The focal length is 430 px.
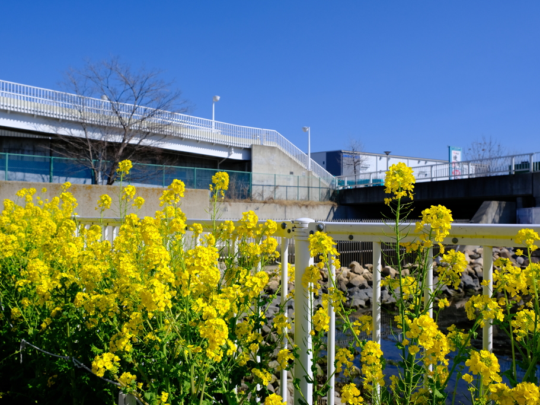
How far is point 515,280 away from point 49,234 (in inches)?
142

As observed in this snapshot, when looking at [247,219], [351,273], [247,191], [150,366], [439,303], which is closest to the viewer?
[439,303]

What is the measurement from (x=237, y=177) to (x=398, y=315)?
2463 cm

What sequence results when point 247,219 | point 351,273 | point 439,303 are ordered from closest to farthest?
point 439,303, point 247,219, point 351,273

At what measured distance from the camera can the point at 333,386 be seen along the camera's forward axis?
86.1 inches

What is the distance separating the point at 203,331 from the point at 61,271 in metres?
1.62

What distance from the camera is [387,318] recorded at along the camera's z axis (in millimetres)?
7475

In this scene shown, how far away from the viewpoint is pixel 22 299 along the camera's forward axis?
292 cm

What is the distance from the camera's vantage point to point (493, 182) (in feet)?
72.3

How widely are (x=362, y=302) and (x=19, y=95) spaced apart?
1990 cm

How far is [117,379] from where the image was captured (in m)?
2.00

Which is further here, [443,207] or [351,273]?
[351,273]

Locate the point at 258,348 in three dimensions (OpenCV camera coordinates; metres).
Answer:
(-0.06, 0.73, 2.17)

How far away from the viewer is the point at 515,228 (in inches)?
68.6

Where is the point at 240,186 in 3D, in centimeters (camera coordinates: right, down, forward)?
(-173, -95, 2585)

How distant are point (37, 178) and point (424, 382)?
17.8 metres

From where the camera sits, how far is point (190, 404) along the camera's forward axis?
1.89m

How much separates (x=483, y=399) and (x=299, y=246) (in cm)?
114

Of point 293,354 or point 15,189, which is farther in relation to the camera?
point 15,189

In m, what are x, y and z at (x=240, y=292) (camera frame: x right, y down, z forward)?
(-0.14, 0.42, 2.04)

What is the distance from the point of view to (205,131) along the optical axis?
1121 inches

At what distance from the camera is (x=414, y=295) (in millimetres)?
1716

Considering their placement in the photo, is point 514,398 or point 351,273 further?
point 351,273
